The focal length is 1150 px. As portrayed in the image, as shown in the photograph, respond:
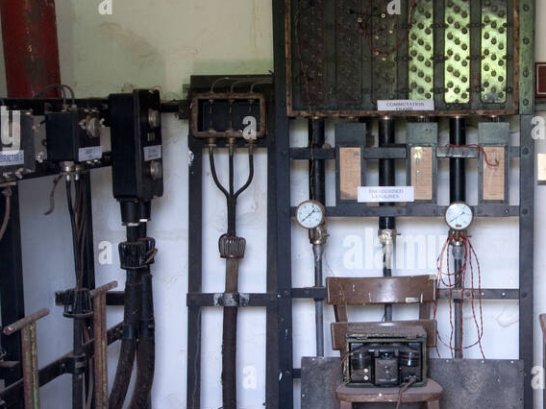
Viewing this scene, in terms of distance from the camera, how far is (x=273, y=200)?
4723mm

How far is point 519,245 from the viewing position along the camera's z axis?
4475mm

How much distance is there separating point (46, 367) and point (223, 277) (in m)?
1.27

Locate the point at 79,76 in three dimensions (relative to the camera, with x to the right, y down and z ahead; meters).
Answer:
(-0.81, -0.53, 5.00)

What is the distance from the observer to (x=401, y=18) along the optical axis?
435cm

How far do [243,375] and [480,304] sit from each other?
107 centimetres

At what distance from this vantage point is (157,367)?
505 centimetres

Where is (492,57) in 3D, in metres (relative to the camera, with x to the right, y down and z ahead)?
(0.82, -0.56, 4.30)

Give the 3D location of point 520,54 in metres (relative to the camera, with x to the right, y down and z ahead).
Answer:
(0.93, -0.57, 4.29)

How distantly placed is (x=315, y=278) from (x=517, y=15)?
1285 mm

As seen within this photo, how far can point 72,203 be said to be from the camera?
4.05 meters

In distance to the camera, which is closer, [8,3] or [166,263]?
[8,3]

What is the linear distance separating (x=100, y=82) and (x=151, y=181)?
75 cm

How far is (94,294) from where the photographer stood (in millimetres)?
3997

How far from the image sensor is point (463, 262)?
4.65 meters

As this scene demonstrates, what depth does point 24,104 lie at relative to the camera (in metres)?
3.70

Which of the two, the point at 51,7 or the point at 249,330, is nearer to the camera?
the point at 51,7

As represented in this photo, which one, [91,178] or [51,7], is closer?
[51,7]

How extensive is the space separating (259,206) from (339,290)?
0.67 metres

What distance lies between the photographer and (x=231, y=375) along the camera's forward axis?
470 centimetres

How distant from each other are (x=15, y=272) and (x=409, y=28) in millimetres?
1721
